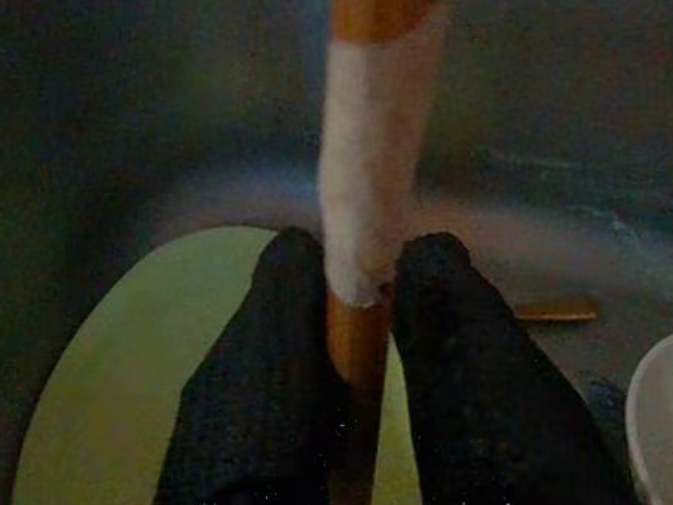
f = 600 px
Input: Estimate depth: the point at <257, 79>. (in mm) No need to be exact.
Output: approx. 315 mm
Input: does the camera sit more than 130 mm from the point at <97, 378>
Output: yes
Input: Report the point-to-point distance between the point at <590, 320> and the point at <559, 299>. (in mm) No need to be exact.
Output: approx. 20 mm
